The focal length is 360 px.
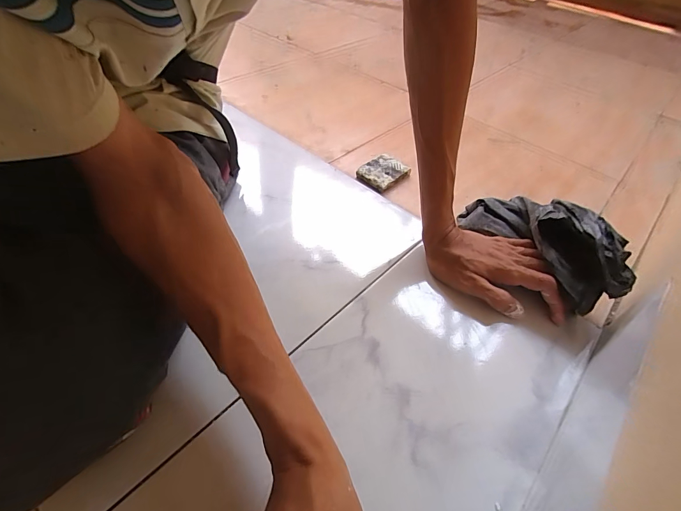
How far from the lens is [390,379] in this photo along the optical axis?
360mm

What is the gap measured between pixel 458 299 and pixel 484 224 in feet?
0.416

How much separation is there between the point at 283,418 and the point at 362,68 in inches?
37.70

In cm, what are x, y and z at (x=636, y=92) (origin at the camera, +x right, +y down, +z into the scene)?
(83.4, -45.9, 99.8)

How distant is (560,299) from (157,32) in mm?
460

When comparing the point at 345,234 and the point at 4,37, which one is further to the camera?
the point at 345,234

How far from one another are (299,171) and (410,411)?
0.458 m

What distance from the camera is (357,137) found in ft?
2.297

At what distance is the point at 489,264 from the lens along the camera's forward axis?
0.424 m

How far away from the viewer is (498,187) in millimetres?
635

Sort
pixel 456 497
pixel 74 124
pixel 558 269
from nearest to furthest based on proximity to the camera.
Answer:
pixel 74 124 < pixel 456 497 < pixel 558 269

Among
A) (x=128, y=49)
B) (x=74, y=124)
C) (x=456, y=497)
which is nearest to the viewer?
(x=74, y=124)

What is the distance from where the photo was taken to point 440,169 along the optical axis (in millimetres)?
422

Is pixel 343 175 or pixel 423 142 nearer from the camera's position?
pixel 423 142

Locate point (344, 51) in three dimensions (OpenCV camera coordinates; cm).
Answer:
(1.0, -57.6, 100.9)

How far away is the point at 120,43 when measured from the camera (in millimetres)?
257

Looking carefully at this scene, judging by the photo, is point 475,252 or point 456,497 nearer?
point 456,497

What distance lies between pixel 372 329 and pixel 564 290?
0.730 ft

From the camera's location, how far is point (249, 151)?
0.644 metres

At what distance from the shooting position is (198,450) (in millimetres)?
310

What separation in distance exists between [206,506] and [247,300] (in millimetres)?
169

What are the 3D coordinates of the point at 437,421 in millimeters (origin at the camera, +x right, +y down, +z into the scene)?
(91, 156, 337)

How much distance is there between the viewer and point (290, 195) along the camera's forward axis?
65.5cm
